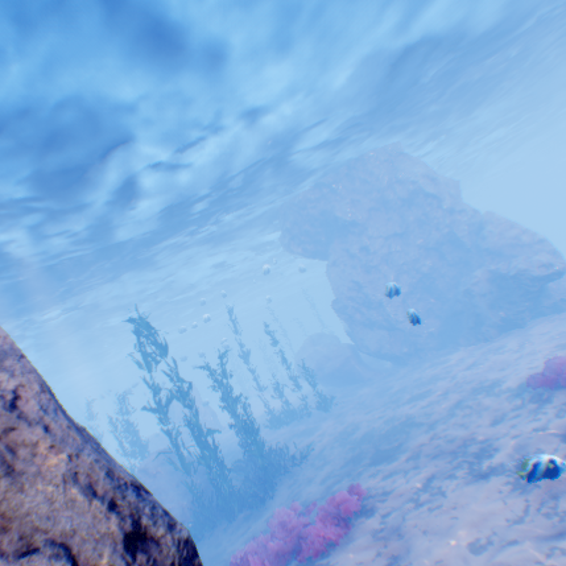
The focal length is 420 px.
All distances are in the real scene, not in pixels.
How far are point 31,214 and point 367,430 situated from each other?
604 inches

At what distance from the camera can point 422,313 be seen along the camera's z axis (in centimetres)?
2632

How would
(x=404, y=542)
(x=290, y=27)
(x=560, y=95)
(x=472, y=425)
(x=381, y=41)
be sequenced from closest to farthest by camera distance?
(x=404, y=542), (x=472, y=425), (x=290, y=27), (x=381, y=41), (x=560, y=95)

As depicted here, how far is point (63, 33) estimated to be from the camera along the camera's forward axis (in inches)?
391

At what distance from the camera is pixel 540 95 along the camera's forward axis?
35.2 meters

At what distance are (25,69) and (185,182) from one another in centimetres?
985

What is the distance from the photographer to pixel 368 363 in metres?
30.3

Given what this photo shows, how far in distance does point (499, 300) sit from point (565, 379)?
35.6ft

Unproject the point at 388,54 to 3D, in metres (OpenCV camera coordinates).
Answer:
(4.06, -9.09, 18.53)

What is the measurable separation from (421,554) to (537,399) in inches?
254

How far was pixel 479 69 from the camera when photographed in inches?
972

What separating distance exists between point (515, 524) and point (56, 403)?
22.8 ft

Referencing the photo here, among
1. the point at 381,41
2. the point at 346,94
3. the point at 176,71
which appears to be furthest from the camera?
the point at 346,94

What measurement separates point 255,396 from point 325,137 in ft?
102

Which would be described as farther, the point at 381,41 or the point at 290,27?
the point at 381,41

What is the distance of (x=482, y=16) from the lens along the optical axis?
1954cm

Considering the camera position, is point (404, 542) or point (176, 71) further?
point (176, 71)

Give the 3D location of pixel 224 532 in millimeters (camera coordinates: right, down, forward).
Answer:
(-2141, 9106, 14554)

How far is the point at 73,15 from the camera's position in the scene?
9649 mm

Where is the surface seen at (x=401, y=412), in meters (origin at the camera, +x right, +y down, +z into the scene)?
(4.19, 4.73, 15.63)

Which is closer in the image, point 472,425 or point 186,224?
point 472,425

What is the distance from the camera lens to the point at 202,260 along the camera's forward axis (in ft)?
110

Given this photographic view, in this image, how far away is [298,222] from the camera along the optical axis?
2953 centimetres
